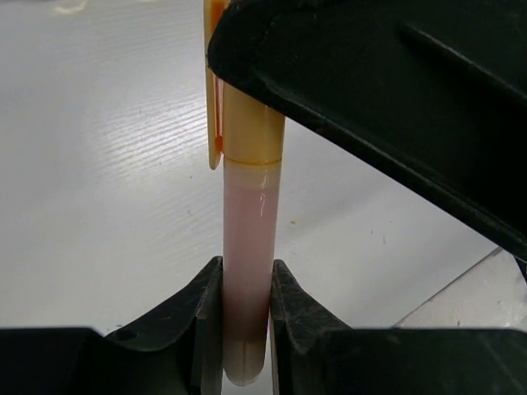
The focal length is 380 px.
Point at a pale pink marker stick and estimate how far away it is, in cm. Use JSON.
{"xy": [251, 185], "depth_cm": 9.5}
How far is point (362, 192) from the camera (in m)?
0.39
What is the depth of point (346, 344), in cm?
3.3
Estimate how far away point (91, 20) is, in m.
0.31
